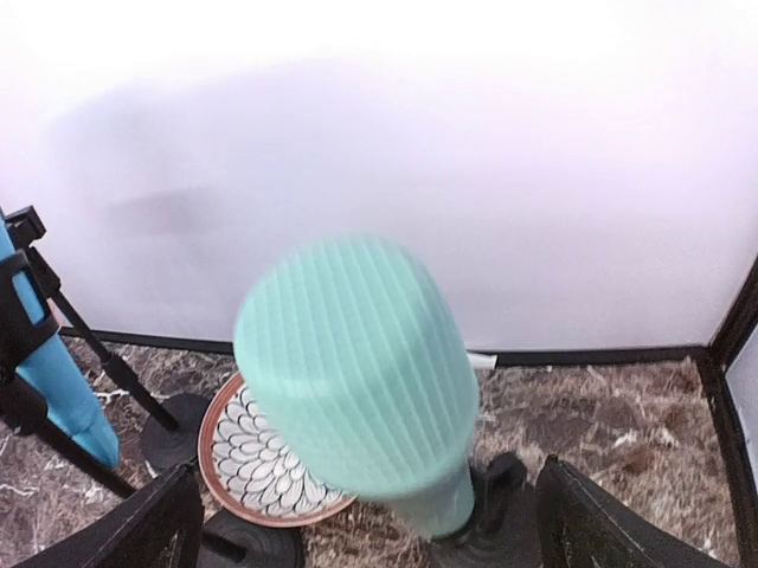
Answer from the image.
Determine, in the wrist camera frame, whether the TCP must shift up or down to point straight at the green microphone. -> up
